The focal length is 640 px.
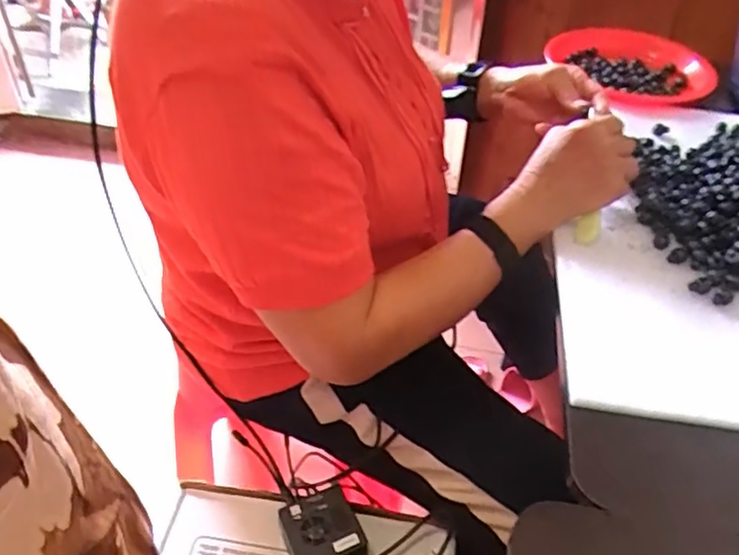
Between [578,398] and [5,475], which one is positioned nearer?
[5,475]

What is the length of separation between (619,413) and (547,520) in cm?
11.6

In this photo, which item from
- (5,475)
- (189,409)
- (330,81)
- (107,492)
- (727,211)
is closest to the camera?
(5,475)

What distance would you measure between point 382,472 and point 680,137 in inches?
21.13

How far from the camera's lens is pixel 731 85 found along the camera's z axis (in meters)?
0.97

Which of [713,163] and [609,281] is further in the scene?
[713,163]

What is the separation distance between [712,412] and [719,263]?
0.576 feet

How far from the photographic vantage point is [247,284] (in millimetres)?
537

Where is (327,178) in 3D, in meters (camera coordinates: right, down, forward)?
(-0.033, -0.078, 0.515)

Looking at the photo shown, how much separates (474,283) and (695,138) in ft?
1.33

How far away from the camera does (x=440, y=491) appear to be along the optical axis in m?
0.67

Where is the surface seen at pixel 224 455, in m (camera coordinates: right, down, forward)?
(-0.208, 0.255, 0.921)

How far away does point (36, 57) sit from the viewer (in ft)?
7.90

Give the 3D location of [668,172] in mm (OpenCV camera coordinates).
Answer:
(325, -114, 693)

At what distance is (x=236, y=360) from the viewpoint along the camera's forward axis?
0.70m

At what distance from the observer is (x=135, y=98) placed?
503mm

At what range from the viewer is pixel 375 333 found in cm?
55.8

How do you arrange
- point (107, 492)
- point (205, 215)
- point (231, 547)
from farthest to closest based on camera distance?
point (231, 547)
point (205, 215)
point (107, 492)

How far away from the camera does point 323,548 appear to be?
64.5 centimetres

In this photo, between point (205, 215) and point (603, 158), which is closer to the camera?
point (205, 215)

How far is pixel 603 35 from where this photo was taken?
0.98 meters

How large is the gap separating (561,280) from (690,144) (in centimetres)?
32.7

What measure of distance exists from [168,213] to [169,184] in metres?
0.06
